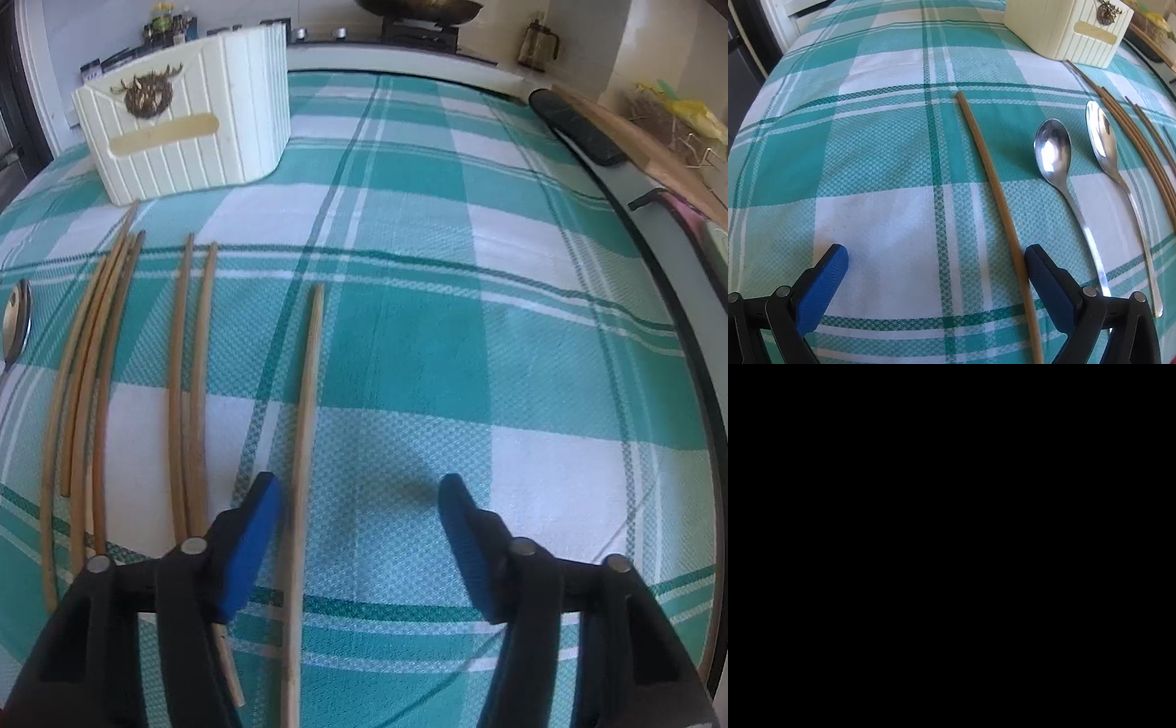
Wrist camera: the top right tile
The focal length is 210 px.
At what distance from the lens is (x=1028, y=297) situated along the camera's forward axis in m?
0.100

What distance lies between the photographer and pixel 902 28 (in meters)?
0.230

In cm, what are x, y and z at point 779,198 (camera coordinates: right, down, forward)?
(-12.6, 1.1, 11.5)

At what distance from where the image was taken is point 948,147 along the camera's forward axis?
141 millimetres

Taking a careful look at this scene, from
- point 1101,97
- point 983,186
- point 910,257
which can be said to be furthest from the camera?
point 1101,97

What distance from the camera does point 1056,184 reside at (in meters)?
0.133

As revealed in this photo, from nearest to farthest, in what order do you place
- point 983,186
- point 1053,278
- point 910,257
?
point 1053,278
point 910,257
point 983,186

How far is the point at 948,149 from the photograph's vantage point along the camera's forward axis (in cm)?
14.0

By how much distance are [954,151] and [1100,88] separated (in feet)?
0.720

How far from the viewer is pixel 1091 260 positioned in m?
0.112

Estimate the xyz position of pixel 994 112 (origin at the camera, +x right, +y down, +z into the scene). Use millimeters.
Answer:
(35, -56, 160)

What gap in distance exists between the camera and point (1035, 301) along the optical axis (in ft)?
0.329

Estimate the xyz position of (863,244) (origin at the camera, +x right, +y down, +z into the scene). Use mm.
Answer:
(-50, 36, 109)

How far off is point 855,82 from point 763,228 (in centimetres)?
15.3

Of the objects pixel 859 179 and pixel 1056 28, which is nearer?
pixel 859 179

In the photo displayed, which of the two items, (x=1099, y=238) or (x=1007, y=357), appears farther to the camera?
(x=1099, y=238)

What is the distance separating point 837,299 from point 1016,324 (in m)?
0.103

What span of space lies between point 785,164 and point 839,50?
17.6 cm

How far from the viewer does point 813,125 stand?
0.478ft

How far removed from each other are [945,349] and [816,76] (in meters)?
0.274

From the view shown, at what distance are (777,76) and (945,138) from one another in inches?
10.24

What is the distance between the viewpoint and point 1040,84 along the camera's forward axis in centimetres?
18.5

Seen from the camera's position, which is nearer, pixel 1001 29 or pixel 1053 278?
pixel 1053 278
